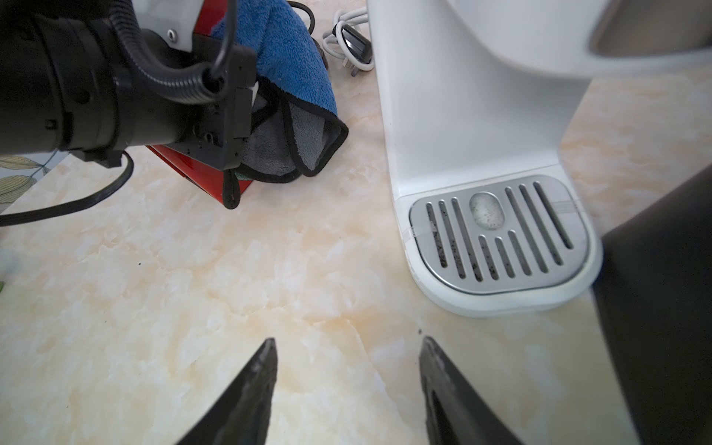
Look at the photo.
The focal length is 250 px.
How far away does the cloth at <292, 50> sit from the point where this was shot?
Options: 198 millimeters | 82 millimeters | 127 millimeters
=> 198 millimeters
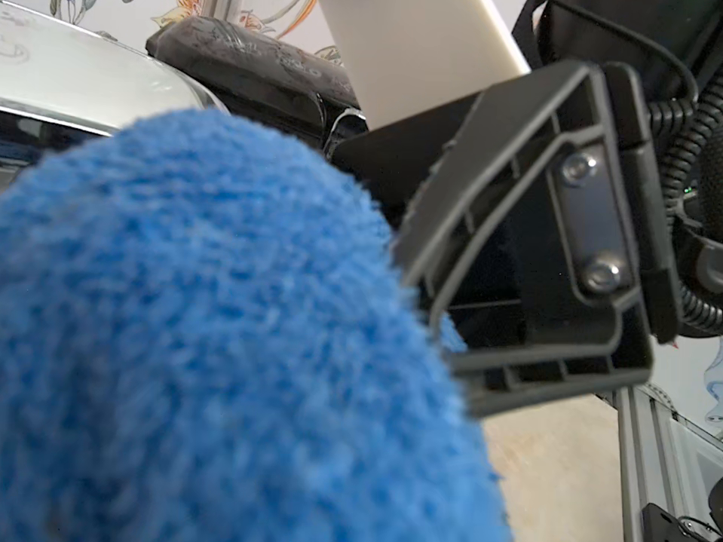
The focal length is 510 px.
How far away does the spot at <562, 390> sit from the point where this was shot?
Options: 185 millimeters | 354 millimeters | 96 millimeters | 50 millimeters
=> 96 millimeters
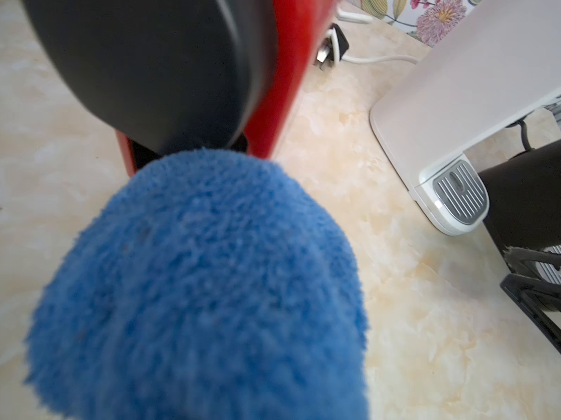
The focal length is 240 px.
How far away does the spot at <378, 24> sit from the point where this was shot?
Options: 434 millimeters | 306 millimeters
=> 434 millimeters
